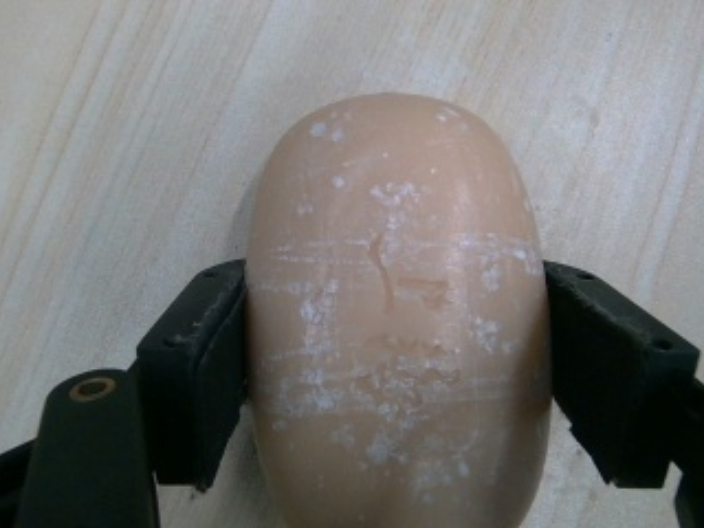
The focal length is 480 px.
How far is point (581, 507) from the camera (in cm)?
10.4
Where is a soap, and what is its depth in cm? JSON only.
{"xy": [394, 320], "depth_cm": 7.2}
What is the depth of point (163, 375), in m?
0.07
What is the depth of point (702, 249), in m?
0.11
